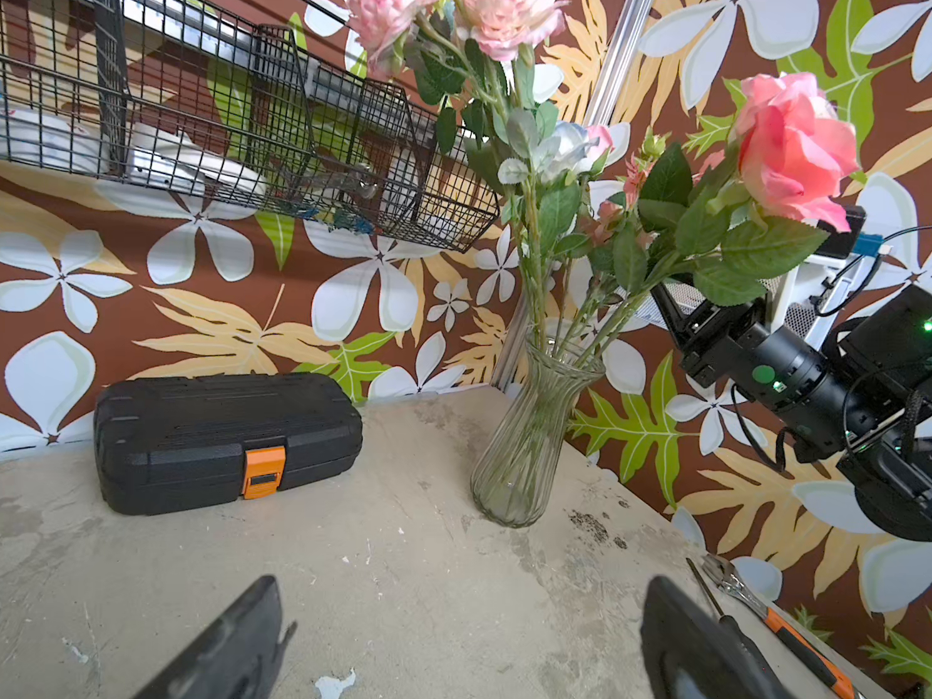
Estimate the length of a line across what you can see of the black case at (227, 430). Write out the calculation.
Real size: about 13.7 cm
Edge pixels: (225, 376), (230, 501)
Size in pixels = sqrt((230 - 225)^2 + (501 - 376)^2) = 125 px
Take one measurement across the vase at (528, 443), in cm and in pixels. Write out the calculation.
Real size: about 21.9 cm
Edge pixels: (496, 522), (569, 347)
Size in pixels = sqrt((569 - 496)^2 + (522 - 347)^2) = 190 px
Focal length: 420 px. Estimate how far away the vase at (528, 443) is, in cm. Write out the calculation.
Depth = focal length * real size / size in pixels = 420 * 21.9 / 190 = 48.4 cm
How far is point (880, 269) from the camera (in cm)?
52.1
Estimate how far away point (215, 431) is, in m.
0.406
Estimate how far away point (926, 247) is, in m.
0.493
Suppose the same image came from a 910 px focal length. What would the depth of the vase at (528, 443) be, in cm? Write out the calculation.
Depth = focal length * real size / size in pixels = 910 * 21.9 / 190 = 104.9 cm
